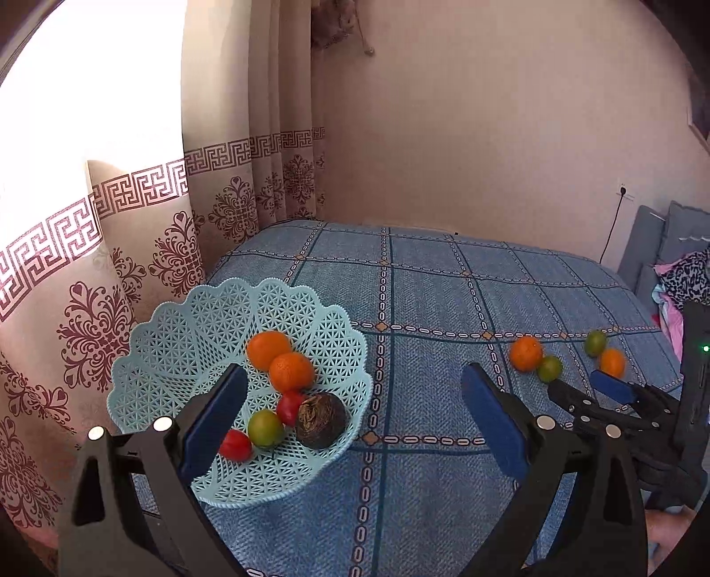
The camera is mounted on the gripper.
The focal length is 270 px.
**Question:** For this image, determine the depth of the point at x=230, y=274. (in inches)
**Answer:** About 14.1 in from the camera.

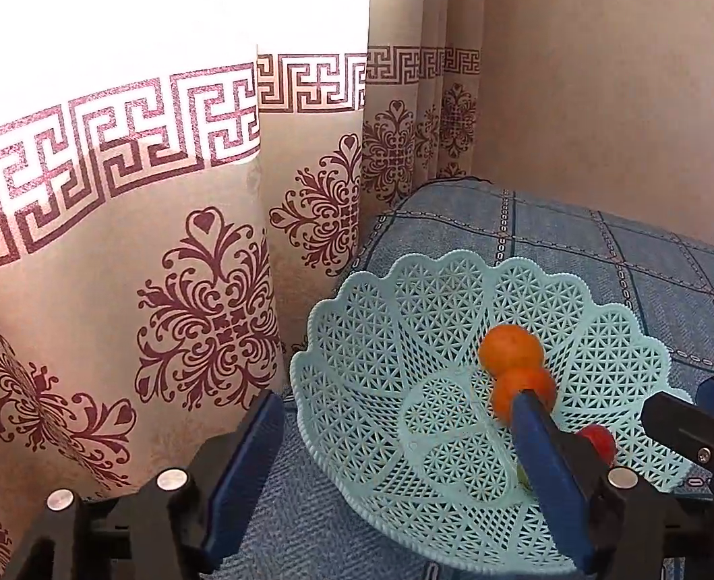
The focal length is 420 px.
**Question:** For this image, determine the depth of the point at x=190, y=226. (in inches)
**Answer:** About 7.8 in from the camera.

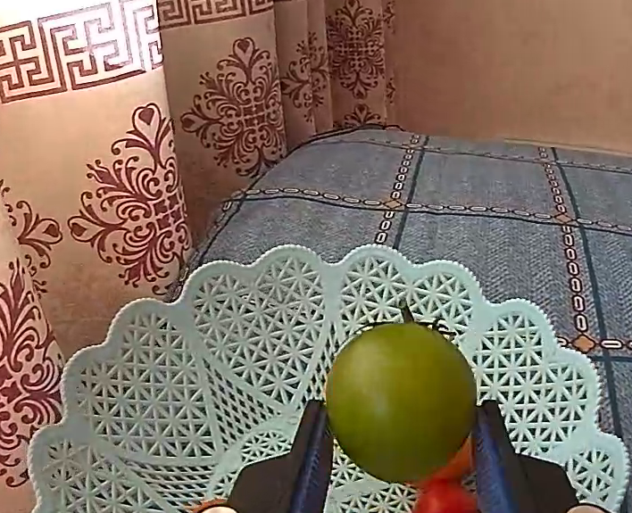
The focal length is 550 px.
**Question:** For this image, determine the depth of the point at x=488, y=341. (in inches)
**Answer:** About 9.3 in from the camera.

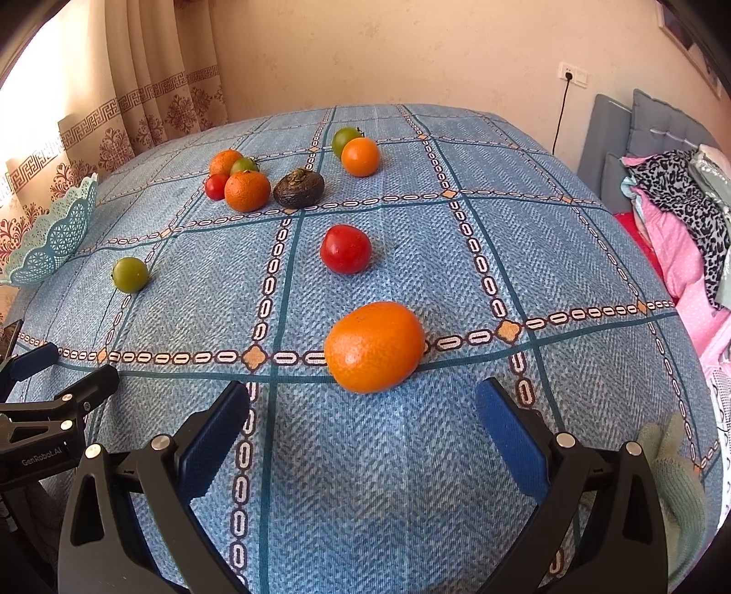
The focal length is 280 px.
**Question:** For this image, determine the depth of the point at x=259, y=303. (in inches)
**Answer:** About 6.0 in from the camera.

